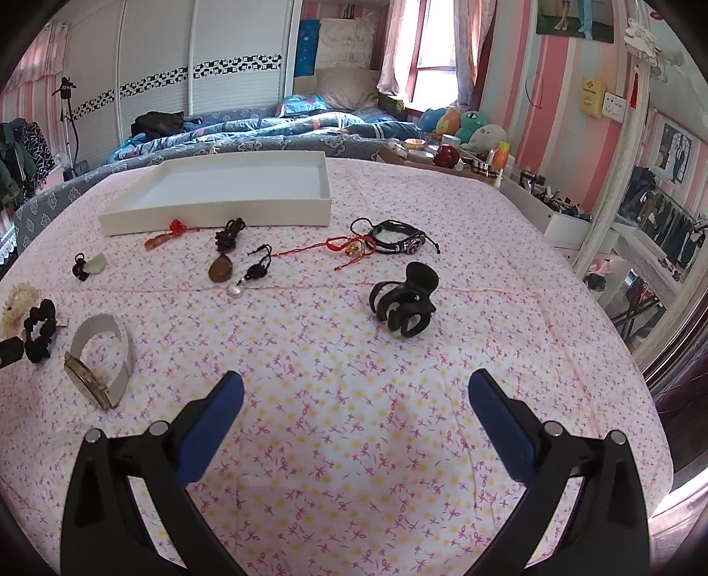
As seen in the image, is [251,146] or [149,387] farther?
[251,146]

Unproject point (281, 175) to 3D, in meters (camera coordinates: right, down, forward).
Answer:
(-0.126, -0.197, 0.427)

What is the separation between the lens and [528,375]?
0.19 m

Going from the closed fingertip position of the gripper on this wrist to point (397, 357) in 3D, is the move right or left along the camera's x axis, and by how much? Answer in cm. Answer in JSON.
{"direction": "right", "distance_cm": 2.9}

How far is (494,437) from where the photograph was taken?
78mm

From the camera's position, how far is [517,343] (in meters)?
0.21

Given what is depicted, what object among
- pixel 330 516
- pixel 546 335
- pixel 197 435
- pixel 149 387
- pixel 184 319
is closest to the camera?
pixel 197 435

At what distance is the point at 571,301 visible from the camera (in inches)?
10.75

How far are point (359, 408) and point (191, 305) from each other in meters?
0.16

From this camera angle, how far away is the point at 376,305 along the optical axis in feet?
0.75

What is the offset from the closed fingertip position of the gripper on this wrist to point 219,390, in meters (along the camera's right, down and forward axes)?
(-0.050, -0.001, -0.044)

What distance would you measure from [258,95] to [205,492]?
9.558 ft

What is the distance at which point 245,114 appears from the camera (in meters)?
1.95

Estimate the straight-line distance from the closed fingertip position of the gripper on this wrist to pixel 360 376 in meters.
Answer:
0.05

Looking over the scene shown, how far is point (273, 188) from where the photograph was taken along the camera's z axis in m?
0.38

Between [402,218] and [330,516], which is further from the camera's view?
[402,218]

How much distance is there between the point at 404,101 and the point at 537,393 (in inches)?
92.19

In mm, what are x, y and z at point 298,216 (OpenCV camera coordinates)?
(-64, -84, 297)

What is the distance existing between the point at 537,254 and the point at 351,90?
97.87 inches

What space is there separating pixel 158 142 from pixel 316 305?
191.2cm

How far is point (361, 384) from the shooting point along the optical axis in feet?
0.56

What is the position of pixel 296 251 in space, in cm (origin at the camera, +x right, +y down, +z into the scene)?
(-5.9, -4.0, 27.0)

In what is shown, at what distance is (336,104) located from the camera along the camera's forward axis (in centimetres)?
206.6

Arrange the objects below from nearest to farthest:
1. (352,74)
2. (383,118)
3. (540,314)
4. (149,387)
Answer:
(149,387) < (540,314) < (383,118) < (352,74)

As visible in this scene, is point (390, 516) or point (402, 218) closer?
point (390, 516)

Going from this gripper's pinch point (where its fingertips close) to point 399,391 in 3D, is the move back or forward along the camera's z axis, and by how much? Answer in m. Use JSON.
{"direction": "forward", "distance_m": 0.041}

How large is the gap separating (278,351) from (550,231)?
2.318ft
